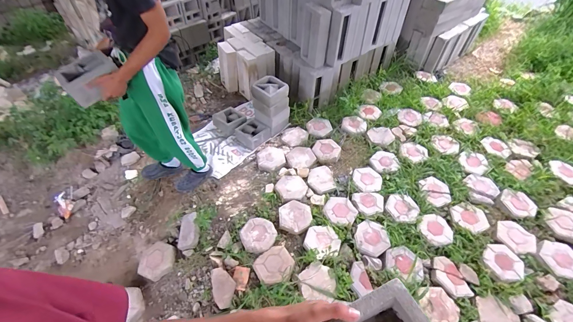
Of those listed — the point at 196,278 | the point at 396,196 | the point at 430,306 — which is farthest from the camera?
the point at 396,196

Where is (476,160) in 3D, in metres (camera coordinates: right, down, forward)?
(1.367, -0.007, 1.893)

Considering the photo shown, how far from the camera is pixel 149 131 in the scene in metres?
1.415

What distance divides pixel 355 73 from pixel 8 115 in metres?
2.577

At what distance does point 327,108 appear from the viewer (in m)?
2.240

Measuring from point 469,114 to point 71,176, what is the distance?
10.148 ft

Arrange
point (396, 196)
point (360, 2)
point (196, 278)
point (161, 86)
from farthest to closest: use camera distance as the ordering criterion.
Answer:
point (360, 2)
point (396, 196)
point (196, 278)
point (161, 86)

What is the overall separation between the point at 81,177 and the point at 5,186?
19.14 inches

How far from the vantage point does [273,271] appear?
1.371 metres

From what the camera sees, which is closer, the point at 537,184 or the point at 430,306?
the point at 430,306

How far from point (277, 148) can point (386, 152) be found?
32.22 inches

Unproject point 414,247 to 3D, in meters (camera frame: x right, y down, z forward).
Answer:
(0.735, 0.497, 1.508)

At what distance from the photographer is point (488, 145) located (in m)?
1.972

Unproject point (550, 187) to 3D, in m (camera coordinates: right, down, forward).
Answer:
(1.728, 0.176, 1.720)

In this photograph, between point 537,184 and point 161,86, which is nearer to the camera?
point 161,86

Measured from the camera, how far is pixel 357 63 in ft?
7.392

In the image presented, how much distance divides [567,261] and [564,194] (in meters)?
0.496

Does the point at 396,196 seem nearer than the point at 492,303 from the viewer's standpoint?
No

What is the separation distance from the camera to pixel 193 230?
152.4 cm

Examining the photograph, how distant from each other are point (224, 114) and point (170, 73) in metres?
0.981

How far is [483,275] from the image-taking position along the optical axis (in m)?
1.403

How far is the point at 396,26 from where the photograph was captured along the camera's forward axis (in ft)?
7.754

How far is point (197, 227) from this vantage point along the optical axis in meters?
1.538
